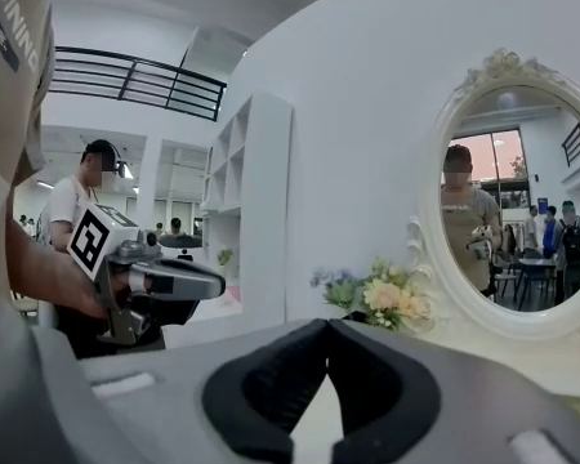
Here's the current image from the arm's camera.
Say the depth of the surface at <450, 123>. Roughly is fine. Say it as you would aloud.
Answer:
Thirty-six centimetres.
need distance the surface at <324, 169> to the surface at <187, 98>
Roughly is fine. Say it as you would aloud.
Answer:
Three hundred thirty-five centimetres.
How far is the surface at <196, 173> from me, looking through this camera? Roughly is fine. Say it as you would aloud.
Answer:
Three hundred eighty-two centimetres.
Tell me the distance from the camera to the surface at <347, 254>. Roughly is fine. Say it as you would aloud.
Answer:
Seventy-two centimetres.
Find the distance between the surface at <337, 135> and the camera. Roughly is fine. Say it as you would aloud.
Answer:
Seventy-nine centimetres.
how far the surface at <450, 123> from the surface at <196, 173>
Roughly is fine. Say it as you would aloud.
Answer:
Four hundred twenty-seven centimetres.
